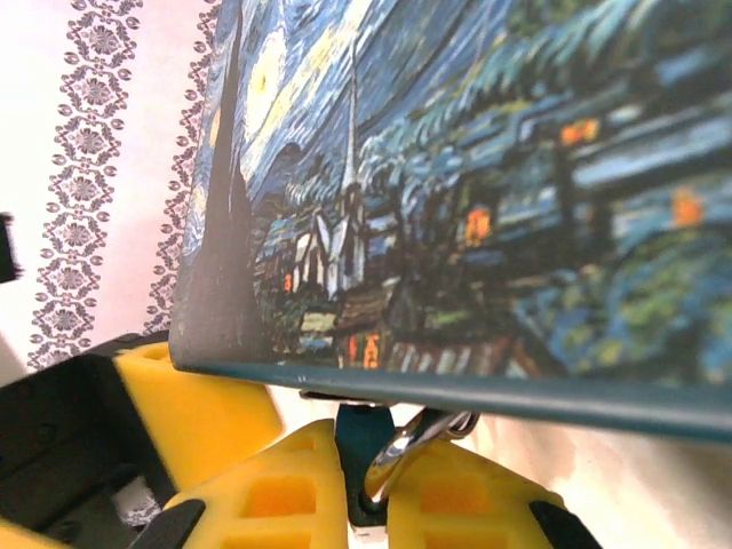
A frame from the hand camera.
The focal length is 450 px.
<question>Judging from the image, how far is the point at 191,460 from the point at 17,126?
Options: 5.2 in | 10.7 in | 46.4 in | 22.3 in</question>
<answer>22.3 in</answer>
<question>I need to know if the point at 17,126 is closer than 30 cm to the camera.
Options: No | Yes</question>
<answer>No</answer>
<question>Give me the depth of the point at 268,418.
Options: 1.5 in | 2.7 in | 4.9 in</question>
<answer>4.9 in</answer>
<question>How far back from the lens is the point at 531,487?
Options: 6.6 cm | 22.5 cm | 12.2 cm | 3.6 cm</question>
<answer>6.6 cm</answer>
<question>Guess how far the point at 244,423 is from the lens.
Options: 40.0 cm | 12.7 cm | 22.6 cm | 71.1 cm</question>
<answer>12.7 cm</answer>
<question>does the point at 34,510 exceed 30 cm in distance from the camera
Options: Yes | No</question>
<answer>No</answer>
